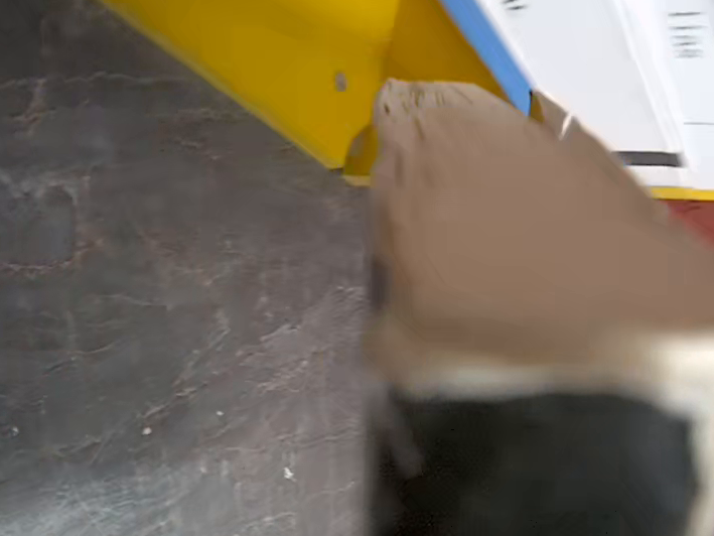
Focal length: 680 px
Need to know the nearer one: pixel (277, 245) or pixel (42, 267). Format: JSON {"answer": "pixel (42, 267)"}
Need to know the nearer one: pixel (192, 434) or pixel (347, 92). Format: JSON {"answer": "pixel (192, 434)"}
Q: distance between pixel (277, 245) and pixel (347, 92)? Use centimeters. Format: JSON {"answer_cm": 8.2}
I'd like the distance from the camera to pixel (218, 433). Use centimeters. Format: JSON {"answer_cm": 32.4}
